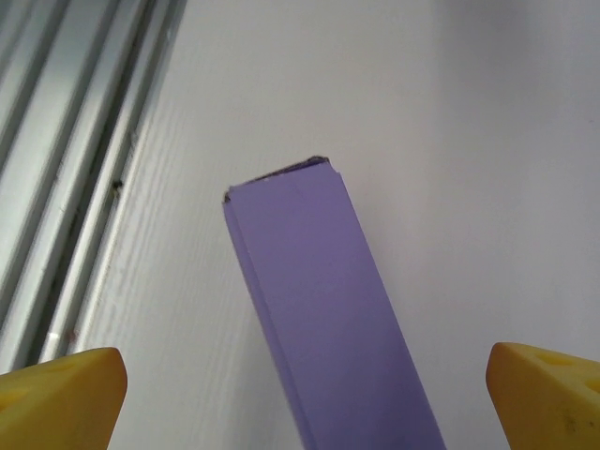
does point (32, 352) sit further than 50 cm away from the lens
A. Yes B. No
B
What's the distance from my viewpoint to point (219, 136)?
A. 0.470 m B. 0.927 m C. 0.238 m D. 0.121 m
C
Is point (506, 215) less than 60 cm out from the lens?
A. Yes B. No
A
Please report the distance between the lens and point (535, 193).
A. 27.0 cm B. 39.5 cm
A
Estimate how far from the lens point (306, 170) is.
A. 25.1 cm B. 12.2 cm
B
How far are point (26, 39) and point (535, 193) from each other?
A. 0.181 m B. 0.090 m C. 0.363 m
C
